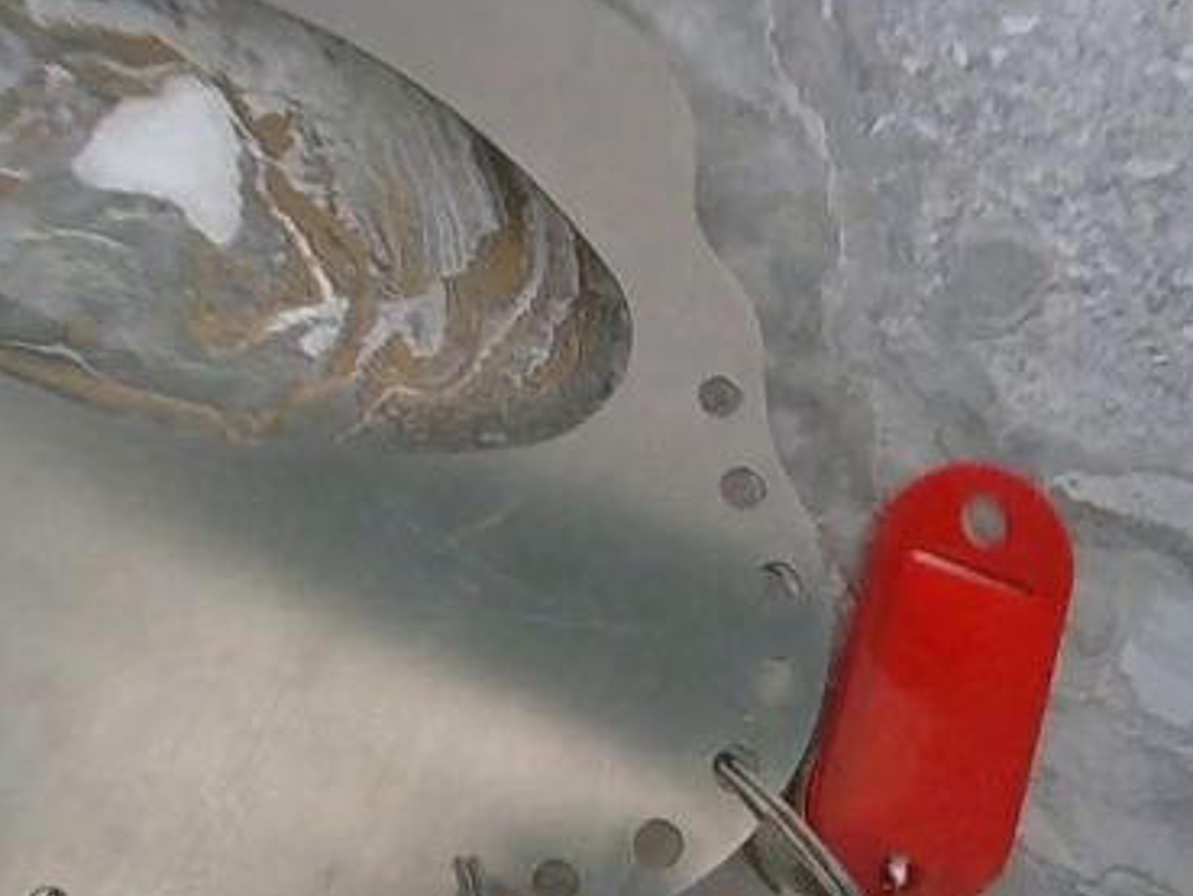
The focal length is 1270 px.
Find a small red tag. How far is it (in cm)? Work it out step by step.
Pixel: (923, 774)
Opposite edges: (843, 662), (1043, 715)
Apparent size = √((1043 - 843)² + (715 - 662)²) = 207 px
True size ≈ 2.1 cm
Distance = focal length · true size / apparent size = 1270 · 2.1 / 207 = 12.9 cm
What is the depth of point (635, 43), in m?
0.15
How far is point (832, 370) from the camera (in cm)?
14.4
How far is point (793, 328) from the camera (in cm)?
14.5
